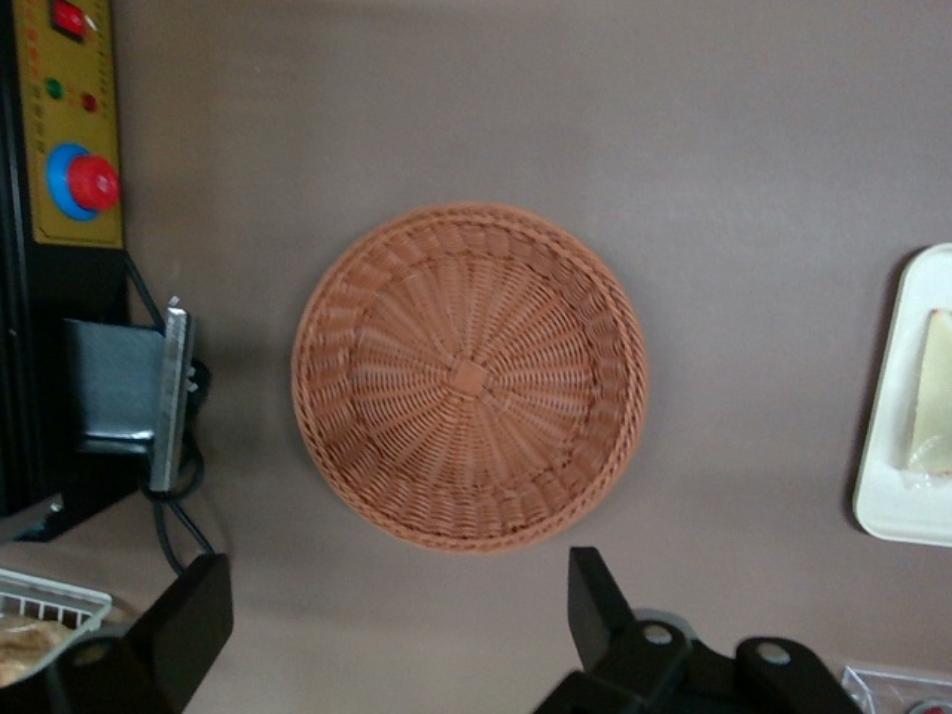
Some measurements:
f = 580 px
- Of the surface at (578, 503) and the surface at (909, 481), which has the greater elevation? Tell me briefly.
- The surface at (578, 503) is higher.
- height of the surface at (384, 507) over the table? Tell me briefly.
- It's 4.6 centimetres up.
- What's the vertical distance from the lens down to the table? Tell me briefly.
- The camera is at 52.3 centimetres.
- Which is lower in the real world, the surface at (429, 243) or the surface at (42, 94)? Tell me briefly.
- The surface at (429, 243) is lower.
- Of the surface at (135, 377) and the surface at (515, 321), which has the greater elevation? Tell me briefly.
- It's the surface at (135, 377).
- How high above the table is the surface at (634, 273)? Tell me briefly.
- It's 0.0 centimetres up.
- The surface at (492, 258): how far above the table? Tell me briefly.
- It's 1.6 centimetres up.
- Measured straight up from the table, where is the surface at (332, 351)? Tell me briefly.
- It's 3.5 centimetres up.
